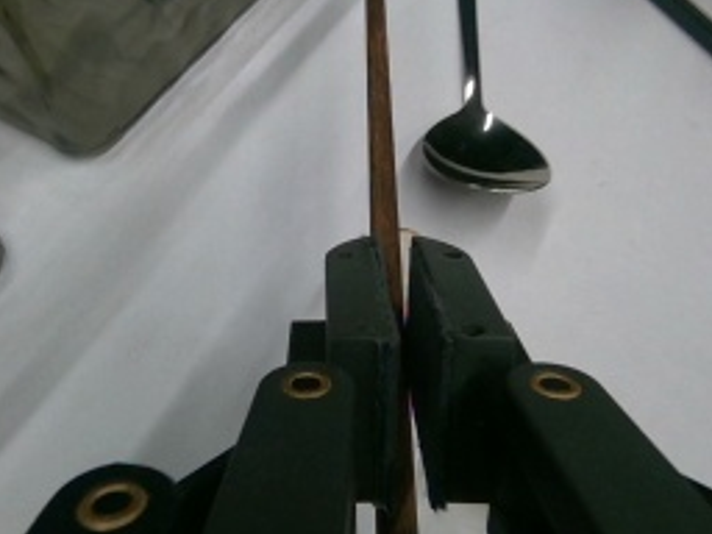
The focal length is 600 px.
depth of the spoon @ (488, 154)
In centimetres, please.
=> Around 17.4 centimetres
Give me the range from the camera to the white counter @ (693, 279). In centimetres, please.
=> Around 17.4 centimetres
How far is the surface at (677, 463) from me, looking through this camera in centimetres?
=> Around 14.7 centimetres
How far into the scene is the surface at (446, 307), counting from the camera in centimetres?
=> Around 8.4 centimetres
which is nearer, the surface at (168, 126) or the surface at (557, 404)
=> The surface at (557, 404)
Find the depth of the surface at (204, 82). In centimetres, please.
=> Around 18.9 centimetres
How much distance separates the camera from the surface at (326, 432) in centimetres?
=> Around 6.3 centimetres
